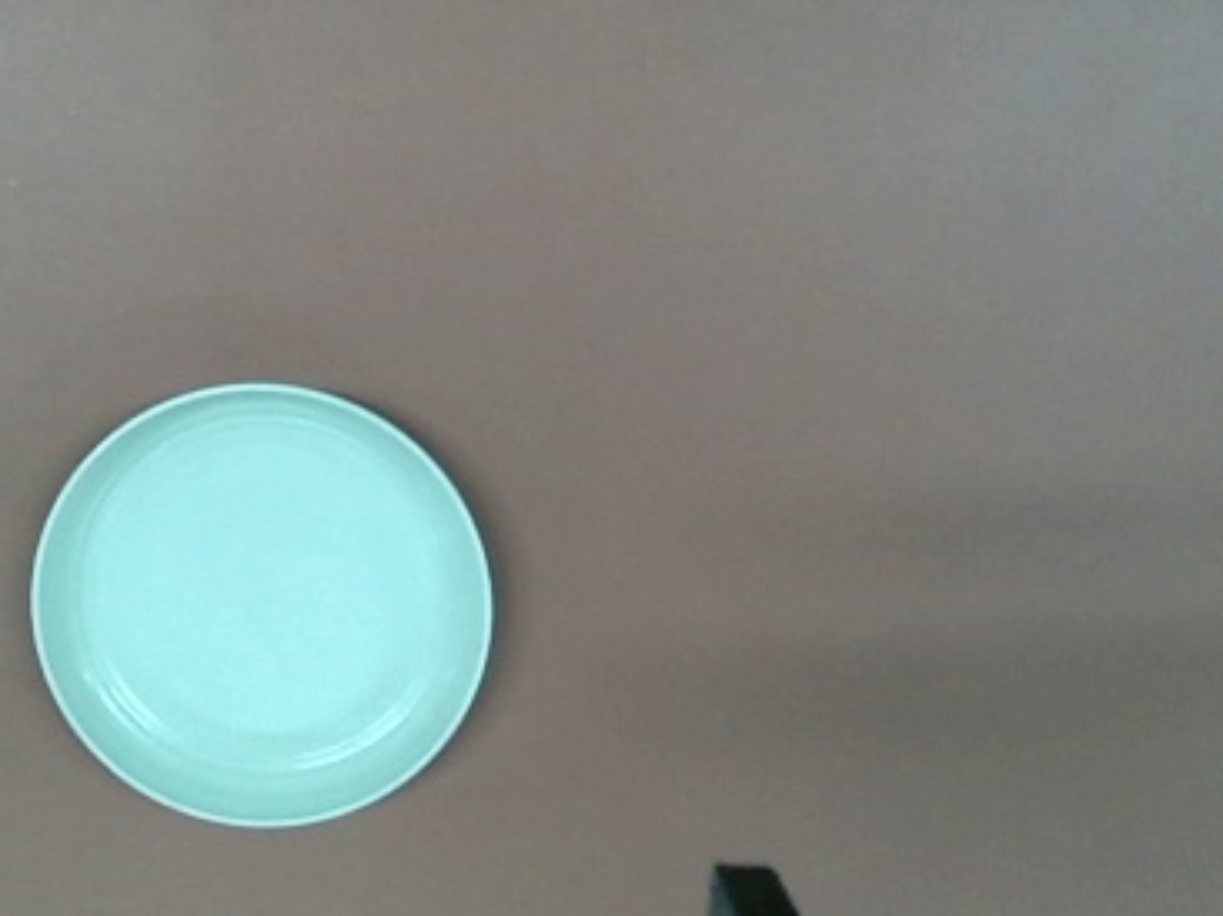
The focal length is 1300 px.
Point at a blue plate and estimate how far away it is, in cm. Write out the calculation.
Location: (258, 569)
Edges: (31, 605), (489, 605)
Apparent span = 489 - 31 = 458 px
Real span ~ 19.7 cm
Distance = focal length * real span / apparent span = 1300 * 19.7 / 458 = 55.9 cm
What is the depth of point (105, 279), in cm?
56.0
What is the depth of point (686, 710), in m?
0.586
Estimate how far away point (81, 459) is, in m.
0.576
